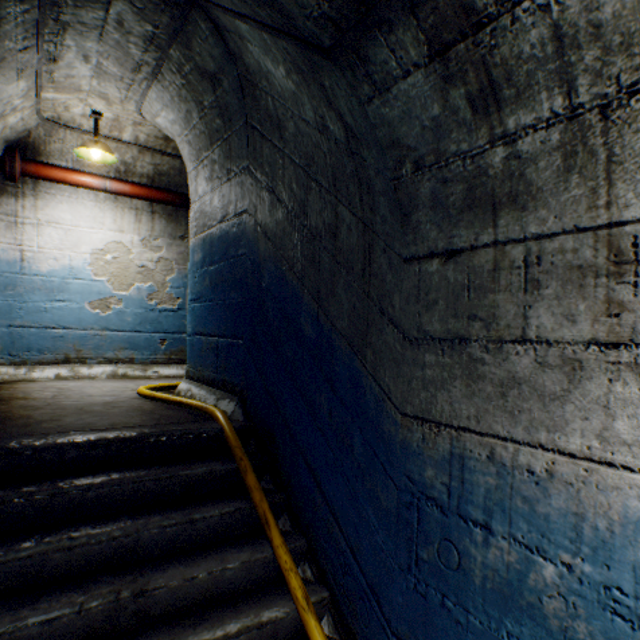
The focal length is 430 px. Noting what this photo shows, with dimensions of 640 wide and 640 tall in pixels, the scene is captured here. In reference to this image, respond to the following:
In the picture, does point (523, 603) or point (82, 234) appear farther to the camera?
point (82, 234)

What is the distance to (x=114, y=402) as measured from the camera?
12.8ft

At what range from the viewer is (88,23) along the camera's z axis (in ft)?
12.0

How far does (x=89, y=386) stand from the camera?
492 cm

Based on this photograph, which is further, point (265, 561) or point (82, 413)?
point (82, 413)

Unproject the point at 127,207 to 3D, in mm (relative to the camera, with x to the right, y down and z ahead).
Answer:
(-2558, -1470, 6028)

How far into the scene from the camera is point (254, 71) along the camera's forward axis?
2.99m

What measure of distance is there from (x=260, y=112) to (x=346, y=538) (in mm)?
2789

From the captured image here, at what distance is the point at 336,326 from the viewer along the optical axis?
7.50 feet

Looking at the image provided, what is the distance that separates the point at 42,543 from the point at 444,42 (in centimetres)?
260

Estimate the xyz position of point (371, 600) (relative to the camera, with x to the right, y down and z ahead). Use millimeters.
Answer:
(246, 1327, 1926)

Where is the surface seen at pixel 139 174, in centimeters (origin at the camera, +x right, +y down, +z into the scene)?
(-237, -190, 598)

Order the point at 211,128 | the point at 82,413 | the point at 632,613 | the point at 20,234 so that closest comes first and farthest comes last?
the point at 632,613 < the point at 82,413 < the point at 211,128 < the point at 20,234

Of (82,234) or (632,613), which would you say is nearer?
(632,613)

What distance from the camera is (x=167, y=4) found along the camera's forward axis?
3.33 m

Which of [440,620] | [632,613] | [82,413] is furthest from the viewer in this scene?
[82,413]

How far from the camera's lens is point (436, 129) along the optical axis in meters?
1.58

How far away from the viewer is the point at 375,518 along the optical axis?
6.36 feet

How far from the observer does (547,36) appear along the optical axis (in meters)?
1.18

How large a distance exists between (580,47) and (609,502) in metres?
1.22

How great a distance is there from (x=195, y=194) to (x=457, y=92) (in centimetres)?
347

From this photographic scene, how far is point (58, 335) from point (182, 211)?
233cm

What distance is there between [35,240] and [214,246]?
2960 mm
